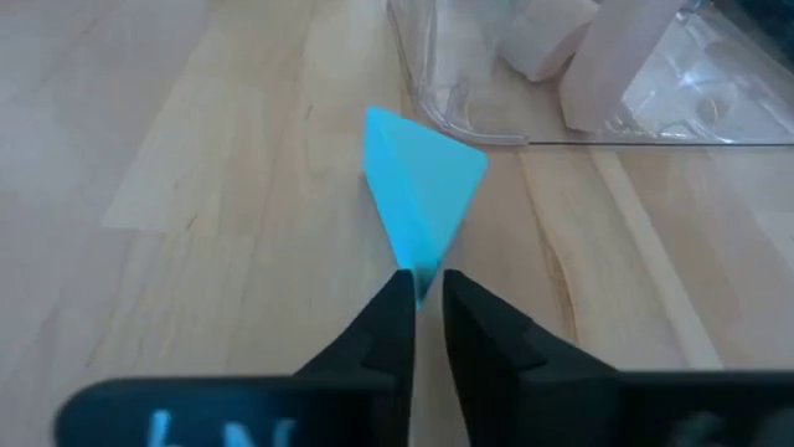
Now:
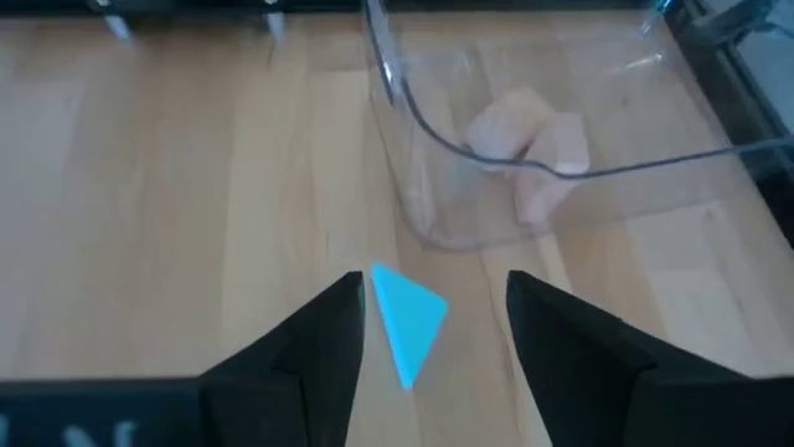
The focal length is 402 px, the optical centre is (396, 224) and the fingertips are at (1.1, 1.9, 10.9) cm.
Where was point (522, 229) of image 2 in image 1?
[572, 138]
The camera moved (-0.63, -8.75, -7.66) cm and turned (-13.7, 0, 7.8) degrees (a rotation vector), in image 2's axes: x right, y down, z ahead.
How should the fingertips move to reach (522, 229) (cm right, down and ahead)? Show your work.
Same point in image 1: (572, 138)
Lens distortion: small
With the camera's turn undone = (572, 138) rotated by (13.7, 0, -7.8) degrees = (567, 4)
Shift in y = 4 − 229 = -225 px
Pixels from centre = 4 − 224 = -220 px
Depth = (focal length × move down − pixels from centre × move ahead) / shift = (402 × (-8.75) − (-220) × (-7.66)) / (-225) = (-3517.5 − 1685.2) / (-225) = -5202.7 / (-225) = 23.1 cm
Right of the camera = (x − centre x) × depth / focal length = (522 − 396) × 23.1 / 402 = 7.2 cm
Down from the camera = (y − centre y) × depth / focal length = (229 − 224) × 23.1 / 402 = 0.3 cm
Offset = (right, down, depth) − fingertips = (7.2, 0.3, 23.1) − (1.1, 1.9, 10.9) = (6.1, -1.6, 12.2) cm
If I closed now, would that point be between the fingertips? no
